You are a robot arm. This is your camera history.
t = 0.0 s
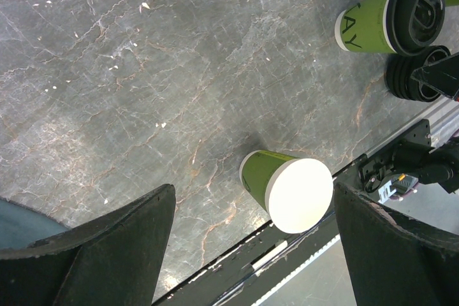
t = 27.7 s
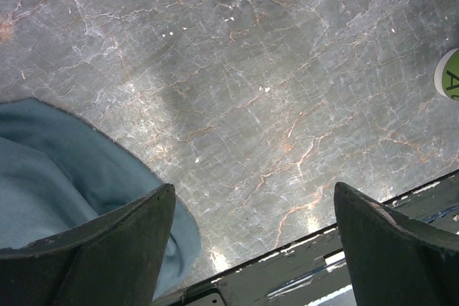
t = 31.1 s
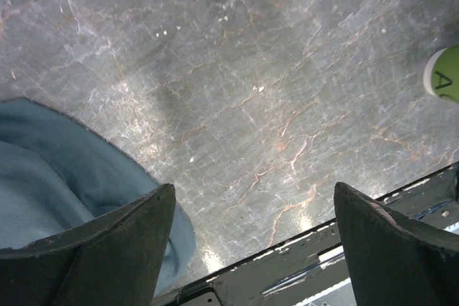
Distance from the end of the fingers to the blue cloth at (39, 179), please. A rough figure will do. around 17 centimeters
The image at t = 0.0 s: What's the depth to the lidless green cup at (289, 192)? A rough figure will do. around 30 centimeters
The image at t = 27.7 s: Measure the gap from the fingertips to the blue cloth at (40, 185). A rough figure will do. around 17 centimeters
